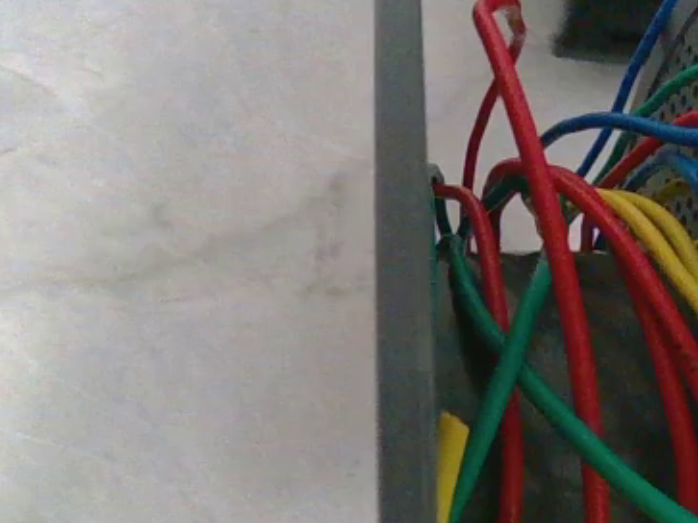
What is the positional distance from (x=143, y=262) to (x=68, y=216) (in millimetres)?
30

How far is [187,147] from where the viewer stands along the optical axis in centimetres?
27.2

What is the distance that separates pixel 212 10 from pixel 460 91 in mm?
92

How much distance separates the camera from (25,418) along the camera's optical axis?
262mm

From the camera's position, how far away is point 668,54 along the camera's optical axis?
0.158 meters

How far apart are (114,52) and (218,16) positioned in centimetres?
3.8

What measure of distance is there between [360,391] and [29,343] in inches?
4.52

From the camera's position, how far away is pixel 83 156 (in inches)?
10.64

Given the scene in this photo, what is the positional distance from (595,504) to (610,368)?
25 millimetres

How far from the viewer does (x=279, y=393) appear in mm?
267

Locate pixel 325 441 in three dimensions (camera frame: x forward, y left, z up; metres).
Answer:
(0.266, 0.008, -0.064)

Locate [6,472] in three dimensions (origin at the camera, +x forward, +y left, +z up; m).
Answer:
(0.260, 0.117, -0.072)

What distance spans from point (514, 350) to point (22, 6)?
0.238 m

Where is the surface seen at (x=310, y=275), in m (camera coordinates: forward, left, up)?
(0.271, 0.013, -0.006)

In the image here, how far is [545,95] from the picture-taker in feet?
0.920

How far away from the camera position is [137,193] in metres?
0.270

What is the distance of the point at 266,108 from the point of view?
27.5 centimetres

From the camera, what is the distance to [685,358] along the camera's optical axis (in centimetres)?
10.1
